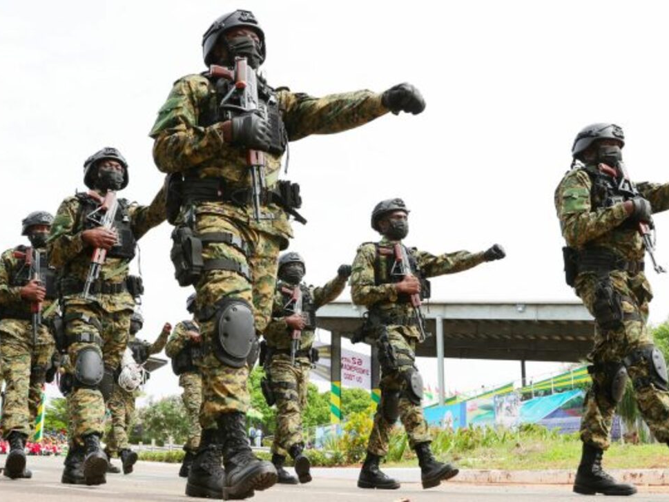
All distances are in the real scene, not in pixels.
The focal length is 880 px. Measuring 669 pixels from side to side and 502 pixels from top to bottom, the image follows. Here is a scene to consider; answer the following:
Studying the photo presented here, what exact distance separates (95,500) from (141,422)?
170ft

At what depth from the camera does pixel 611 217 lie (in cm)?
552

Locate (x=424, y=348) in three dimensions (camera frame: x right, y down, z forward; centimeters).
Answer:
(355, 382, 3435)

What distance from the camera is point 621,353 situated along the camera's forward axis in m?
5.52

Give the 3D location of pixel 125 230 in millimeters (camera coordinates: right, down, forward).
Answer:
(-1639, -157, 6869)

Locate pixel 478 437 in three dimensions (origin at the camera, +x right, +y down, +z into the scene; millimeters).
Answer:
(2165, 2810, 13183)

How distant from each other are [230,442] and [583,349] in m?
31.8

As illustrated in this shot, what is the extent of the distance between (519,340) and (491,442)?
66.7ft

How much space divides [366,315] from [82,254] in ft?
8.52

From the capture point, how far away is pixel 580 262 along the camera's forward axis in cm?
584

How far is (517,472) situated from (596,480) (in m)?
3.63

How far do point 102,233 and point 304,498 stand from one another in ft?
9.11

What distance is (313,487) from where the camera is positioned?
751 centimetres

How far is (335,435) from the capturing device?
17.4 meters

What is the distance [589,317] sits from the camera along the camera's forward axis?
77.2 ft

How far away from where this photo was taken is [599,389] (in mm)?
5705

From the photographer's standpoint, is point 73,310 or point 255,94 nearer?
point 255,94

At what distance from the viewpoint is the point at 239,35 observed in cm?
474

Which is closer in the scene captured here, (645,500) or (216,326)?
(216,326)

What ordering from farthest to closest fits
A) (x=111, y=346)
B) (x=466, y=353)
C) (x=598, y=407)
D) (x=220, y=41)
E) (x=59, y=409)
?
(x=59, y=409) → (x=466, y=353) → (x=111, y=346) → (x=598, y=407) → (x=220, y=41)

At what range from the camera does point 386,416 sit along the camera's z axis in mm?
7634

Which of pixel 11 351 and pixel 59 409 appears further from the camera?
pixel 59 409

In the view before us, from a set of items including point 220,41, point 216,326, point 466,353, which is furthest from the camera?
point 466,353
